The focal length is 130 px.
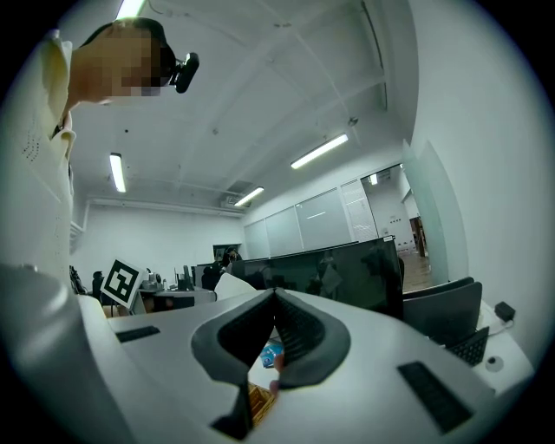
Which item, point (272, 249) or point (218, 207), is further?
point (218, 207)

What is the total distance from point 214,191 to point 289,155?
8.260ft

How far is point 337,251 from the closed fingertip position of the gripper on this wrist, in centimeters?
32.0

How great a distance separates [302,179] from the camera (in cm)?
316.3

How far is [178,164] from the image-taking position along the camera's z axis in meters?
2.405

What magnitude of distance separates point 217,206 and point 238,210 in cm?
76.2

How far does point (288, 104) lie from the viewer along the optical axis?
1771 millimetres

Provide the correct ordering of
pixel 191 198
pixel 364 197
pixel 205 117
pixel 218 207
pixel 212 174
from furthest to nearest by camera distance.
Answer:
pixel 218 207, pixel 191 198, pixel 212 174, pixel 364 197, pixel 205 117

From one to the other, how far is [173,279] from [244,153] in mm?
3752

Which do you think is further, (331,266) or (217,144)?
(217,144)

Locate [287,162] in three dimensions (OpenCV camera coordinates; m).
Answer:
(0.275, -1.683, 3.404)

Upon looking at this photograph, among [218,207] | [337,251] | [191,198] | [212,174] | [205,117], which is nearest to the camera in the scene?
[337,251]

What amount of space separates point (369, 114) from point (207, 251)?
5602mm

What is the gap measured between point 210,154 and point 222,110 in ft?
3.528

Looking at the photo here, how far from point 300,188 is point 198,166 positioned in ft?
8.406

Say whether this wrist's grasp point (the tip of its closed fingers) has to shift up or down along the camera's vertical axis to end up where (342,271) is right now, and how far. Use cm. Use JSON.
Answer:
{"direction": "down", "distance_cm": 8.7}

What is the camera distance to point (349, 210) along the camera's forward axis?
2.477 meters

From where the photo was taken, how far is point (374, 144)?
6.766 feet

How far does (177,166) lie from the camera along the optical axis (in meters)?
2.445

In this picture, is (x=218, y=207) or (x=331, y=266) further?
(x=218, y=207)

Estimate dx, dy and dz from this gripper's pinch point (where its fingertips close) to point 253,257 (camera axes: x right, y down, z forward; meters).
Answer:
(-0.786, 1.063, 4.139)

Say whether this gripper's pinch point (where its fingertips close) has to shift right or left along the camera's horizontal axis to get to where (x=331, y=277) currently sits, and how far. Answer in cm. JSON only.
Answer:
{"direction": "right", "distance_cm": 16.9}

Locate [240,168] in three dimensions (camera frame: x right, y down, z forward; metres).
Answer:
(-0.957, -1.431, 3.189)

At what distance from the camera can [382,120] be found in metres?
1.855

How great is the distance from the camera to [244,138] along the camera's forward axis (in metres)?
2.313

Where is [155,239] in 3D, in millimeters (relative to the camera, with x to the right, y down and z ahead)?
(-3307, 438, 2784)

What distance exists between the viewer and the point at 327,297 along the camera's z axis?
35.4 centimetres
